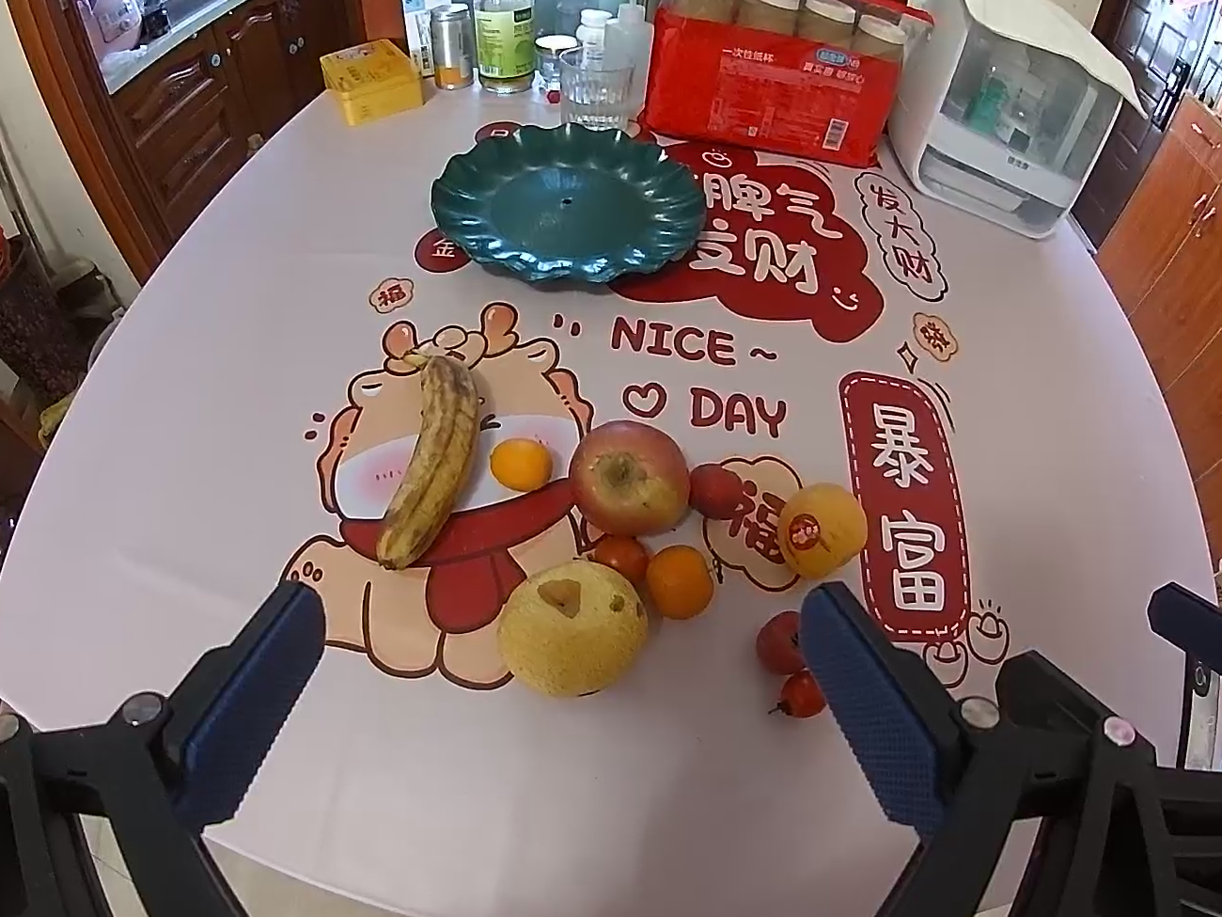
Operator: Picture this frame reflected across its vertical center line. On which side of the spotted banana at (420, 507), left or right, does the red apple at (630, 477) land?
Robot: left
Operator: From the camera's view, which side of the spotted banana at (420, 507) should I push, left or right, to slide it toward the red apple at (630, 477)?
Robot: left
